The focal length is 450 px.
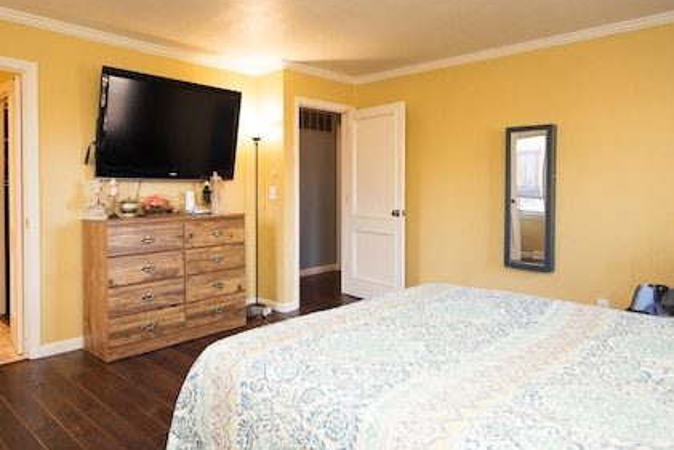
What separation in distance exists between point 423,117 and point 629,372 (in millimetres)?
3750

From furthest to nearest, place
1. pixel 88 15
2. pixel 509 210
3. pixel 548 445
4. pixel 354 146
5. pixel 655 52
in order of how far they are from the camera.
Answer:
1. pixel 354 146
2. pixel 509 210
3. pixel 655 52
4. pixel 88 15
5. pixel 548 445

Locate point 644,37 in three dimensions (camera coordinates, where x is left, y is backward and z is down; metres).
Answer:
(-2.29, -3.65, -1.43)

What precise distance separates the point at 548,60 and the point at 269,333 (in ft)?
12.0

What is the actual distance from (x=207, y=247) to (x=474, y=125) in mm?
2763

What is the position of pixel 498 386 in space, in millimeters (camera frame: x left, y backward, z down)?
(-386, -1203, 391)

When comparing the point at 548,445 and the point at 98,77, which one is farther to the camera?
the point at 98,77

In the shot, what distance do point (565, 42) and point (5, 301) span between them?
5.76 metres

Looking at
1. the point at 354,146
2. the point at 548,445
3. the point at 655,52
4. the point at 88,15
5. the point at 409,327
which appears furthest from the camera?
the point at 354,146

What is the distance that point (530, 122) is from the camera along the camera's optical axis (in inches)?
165

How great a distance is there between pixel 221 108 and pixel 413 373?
349cm

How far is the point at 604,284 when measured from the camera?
156 inches

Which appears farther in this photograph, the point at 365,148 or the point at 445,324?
the point at 365,148

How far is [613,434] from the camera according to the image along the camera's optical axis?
1010 millimetres

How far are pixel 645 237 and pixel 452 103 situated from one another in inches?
76.5

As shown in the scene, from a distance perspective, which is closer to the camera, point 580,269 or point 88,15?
point 88,15

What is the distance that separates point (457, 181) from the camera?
4.64 m

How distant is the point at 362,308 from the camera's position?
195cm

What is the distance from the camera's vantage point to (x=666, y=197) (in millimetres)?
3672

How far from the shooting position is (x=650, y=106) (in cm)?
367

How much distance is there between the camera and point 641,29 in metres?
3.64

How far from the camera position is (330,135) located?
700cm

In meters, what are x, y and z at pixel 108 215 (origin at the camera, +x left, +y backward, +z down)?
(1.85, -3.44, -0.08)
